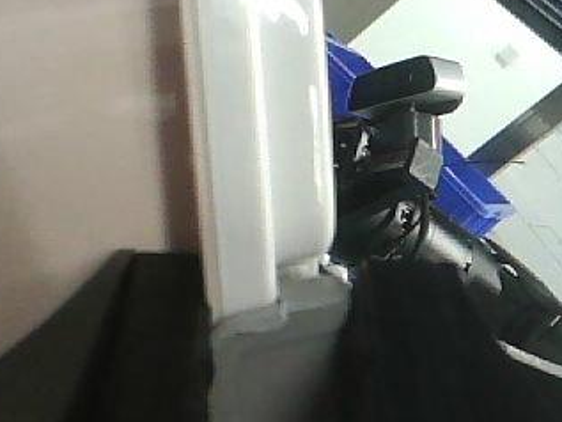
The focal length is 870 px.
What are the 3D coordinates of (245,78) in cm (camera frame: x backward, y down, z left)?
(-9.8, -1.5, 0.4)

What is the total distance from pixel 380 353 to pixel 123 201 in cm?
3.7

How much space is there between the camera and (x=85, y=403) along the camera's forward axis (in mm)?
82

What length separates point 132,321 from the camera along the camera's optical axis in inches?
3.82

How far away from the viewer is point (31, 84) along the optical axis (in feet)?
0.345

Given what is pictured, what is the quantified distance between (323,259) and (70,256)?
0.032 m

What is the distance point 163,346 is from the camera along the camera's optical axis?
0.094m

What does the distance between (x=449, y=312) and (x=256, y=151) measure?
2.9cm

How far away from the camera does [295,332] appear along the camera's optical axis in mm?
104

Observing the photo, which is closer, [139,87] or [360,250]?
[139,87]

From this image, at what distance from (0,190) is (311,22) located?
0.142ft

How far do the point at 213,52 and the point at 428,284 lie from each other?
0.124 ft

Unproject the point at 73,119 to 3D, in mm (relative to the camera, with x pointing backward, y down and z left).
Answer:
(-106, -11, 25)

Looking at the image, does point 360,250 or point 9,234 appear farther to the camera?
point 360,250

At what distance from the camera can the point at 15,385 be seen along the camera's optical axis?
0.081 metres

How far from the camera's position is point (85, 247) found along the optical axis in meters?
0.111

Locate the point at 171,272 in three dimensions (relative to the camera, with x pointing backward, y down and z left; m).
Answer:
(-0.106, 0.007, 0.013)

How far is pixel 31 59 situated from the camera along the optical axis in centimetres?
10.5

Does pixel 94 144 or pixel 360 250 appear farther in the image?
pixel 360 250

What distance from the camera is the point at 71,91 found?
10.6 centimetres
